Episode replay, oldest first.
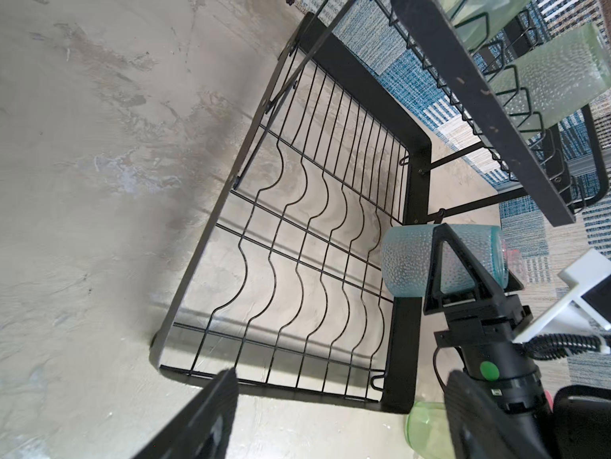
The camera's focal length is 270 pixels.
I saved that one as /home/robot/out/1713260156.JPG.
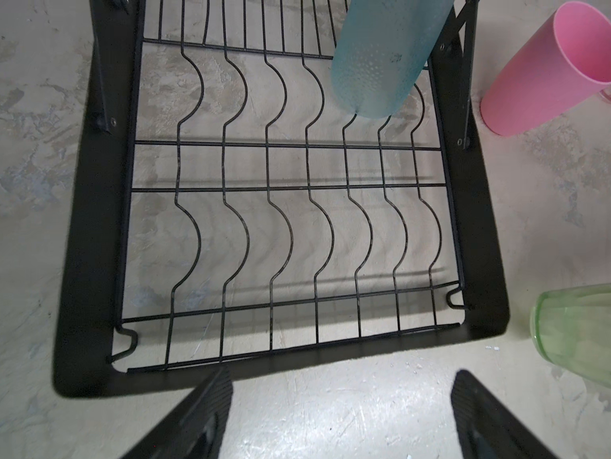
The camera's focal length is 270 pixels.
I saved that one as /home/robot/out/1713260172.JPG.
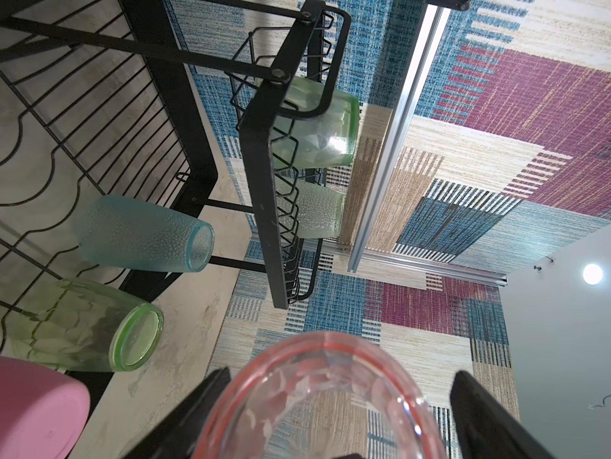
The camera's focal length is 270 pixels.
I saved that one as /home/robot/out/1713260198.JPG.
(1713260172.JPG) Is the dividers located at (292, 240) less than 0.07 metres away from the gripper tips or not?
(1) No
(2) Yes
(1)
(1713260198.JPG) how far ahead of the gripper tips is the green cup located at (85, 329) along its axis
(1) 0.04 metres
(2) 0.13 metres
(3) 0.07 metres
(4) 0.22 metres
(2)
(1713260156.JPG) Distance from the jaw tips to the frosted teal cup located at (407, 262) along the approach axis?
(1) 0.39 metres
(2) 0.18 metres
(2)
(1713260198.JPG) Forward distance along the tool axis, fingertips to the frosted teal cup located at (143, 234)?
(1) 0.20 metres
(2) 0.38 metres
(1)
